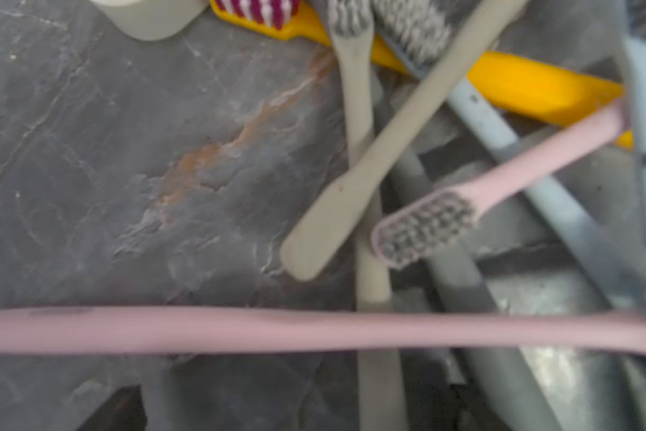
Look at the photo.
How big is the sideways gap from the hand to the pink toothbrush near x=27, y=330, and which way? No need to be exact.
Maybe 3 in to the left.
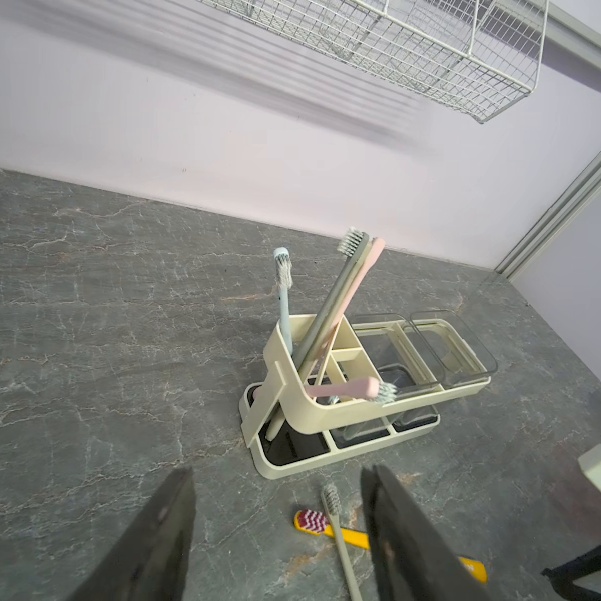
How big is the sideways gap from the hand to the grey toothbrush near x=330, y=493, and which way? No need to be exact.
Maybe 2 in to the right.
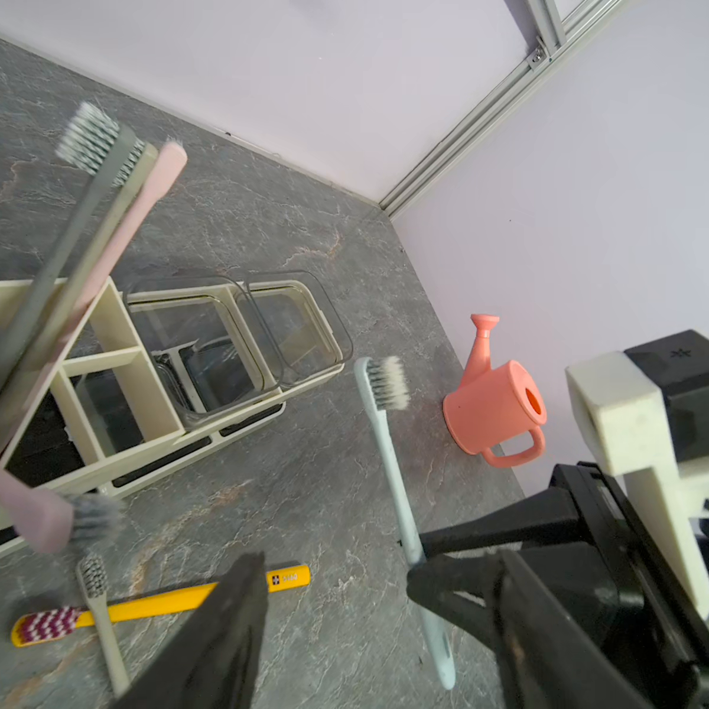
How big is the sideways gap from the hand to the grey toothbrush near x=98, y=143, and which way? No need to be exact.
Maybe 4 in to the left.
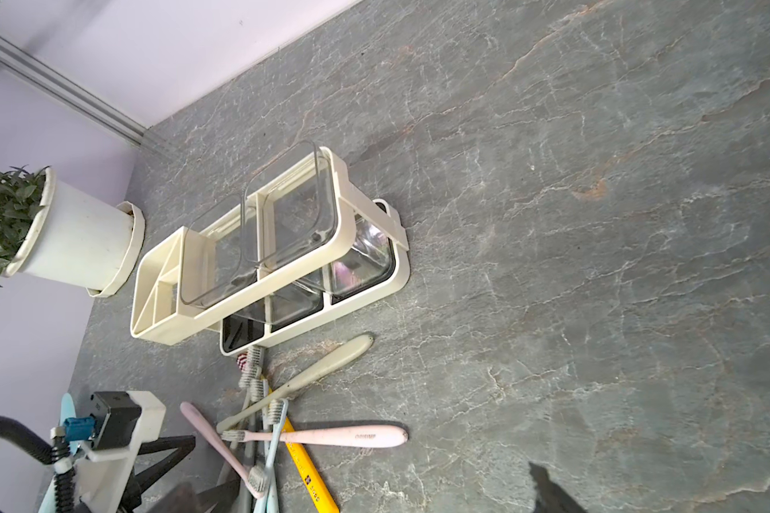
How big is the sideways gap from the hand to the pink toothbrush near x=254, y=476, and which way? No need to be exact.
Maybe 4 in to the left.
